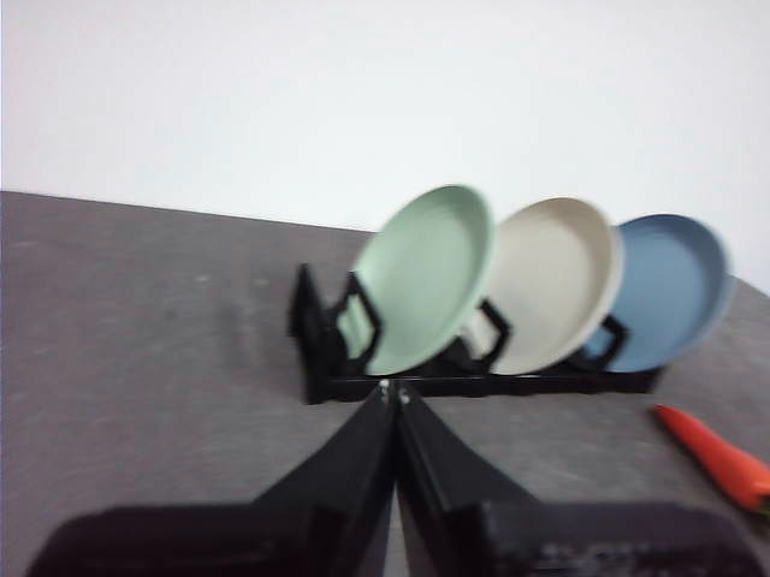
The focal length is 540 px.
Looking down the gripper's axis, how far ahead of the tips is the rack seen at (335,378) in millimetres? Roughly is fine. Format: JSON
=> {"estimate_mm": 308}
Left or right: which way must the jaws travel to line up with the green plate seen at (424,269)? Format: JSON
=> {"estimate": "right"}
Report the distance the green plate lies ahead of the fingertips along the gripper's heading. Give it in millimetres. Roughly is fine. Format: JSON
=> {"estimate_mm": 391}
Where does the rack seen at (335,378) sit, left or right, with respect to the gripper? Format: JSON
=> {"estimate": "left"}
